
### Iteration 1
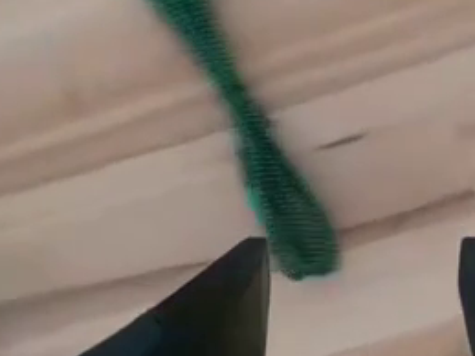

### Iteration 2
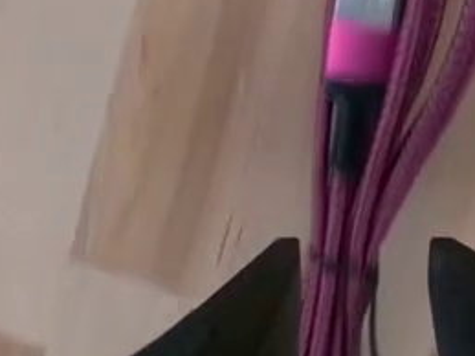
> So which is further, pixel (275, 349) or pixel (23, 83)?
pixel (23, 83)
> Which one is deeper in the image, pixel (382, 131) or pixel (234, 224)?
pixel (234, 224)
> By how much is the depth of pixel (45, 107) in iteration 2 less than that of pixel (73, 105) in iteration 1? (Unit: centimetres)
14.7 cm
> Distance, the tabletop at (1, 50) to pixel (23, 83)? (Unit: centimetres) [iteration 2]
0.8 cm
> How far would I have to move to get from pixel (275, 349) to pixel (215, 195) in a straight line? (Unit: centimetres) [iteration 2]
6.1 cm
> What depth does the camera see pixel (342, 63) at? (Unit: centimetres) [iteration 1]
25.4 cm
